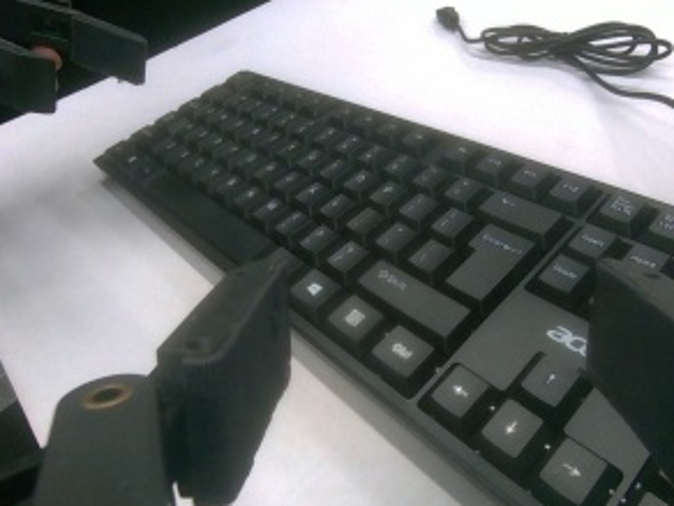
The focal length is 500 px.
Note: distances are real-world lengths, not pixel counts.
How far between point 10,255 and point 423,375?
0.271 m

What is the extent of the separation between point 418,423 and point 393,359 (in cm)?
2.3

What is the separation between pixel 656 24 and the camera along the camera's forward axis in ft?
1.070

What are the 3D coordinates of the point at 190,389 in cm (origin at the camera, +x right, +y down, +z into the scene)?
(-2.0, 1.8, 7.0)

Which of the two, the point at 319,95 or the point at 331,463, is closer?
the point at 331,463

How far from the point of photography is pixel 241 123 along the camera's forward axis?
1.050 feet

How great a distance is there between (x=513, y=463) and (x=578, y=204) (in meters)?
0.107

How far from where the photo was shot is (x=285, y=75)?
16.33 inches

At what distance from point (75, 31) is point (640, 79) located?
31.5cm

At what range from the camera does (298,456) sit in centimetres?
17.1

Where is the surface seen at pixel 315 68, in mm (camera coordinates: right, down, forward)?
(-16, -149, 411)

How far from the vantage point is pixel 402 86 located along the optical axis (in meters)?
0.349

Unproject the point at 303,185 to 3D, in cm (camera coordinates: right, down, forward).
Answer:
(-1.6, -3.3, 25.3)

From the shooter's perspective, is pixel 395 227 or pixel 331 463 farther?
pixel 395 227

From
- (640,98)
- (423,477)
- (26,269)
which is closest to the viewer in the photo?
(423,477)

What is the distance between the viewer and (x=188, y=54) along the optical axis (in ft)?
1.675

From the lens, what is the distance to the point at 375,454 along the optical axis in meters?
0.164

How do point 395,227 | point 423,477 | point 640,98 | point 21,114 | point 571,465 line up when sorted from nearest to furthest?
point 571,465 → point 423,477 → point 395,227 → point 640,98 → point 21,114

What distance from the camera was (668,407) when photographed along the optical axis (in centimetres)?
6.4

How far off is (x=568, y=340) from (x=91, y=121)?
0.420m

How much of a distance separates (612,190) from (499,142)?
92mm

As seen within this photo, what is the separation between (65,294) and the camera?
0.899 ft

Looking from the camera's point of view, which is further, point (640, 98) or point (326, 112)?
point (326, 112)
